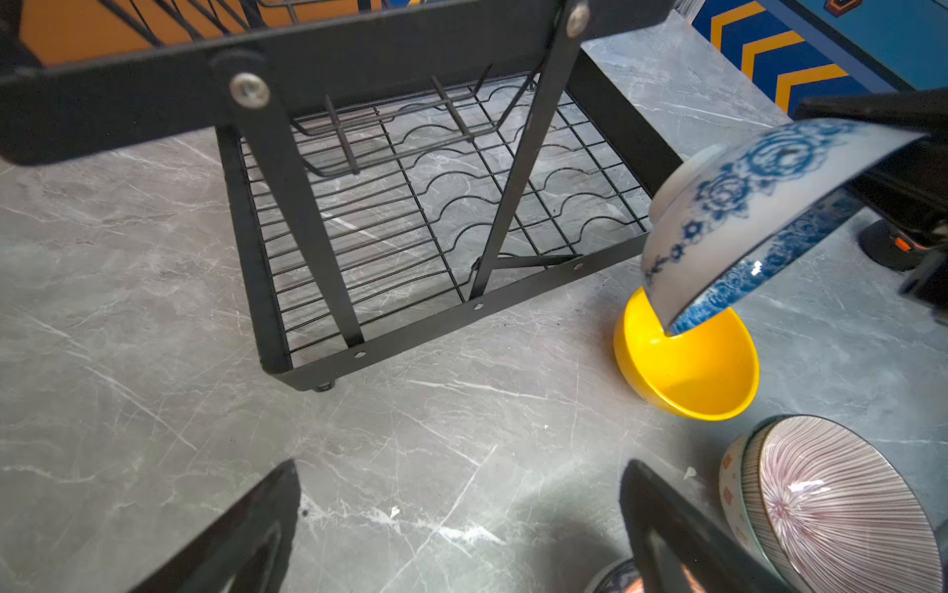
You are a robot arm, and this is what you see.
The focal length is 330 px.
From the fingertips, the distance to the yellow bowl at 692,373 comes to thirty centimetres.
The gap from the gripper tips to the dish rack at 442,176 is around thirty-four centimetres.
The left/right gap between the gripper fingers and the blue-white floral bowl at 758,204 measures eleven centimetres to the right.
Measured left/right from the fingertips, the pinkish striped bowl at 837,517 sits twenty-eight centimetres to the right.
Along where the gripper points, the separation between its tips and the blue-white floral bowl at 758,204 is six centimetres.
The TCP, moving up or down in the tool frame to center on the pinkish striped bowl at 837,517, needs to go seventeen centimetres down.
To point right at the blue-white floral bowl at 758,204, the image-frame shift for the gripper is up.
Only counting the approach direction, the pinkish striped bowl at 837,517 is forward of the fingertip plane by nine centimetres.
